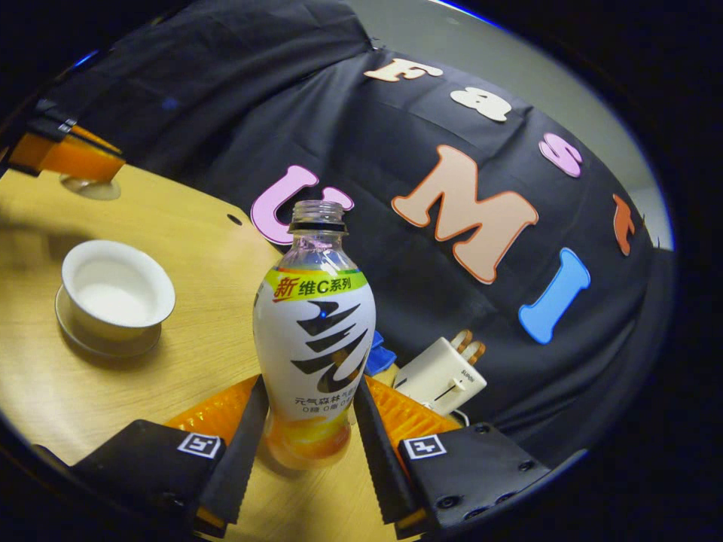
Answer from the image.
Which one is closer up, the spot at column 374, row 429 or the spot at column 257, row 167? Reply in plain English. For the spot at column 374, row 429 versus the spot at column 257, row 167, closer to the camera is the spot at column 374, row 429.
Which one is closer up, the spot at column 367, row 400 or the spot at column 193, row 416? Reply in plain English. For the spot at column 367, row 400 versus the spot at column 193, row 416, closer to the camera is the spot at column 193, row 416.
What depth would a depth sensor at the camera report for the spot at column 339, row 216? Reply in plain English. The scene depth at the spot at column 339, row 216 is 10.2 centimeters.
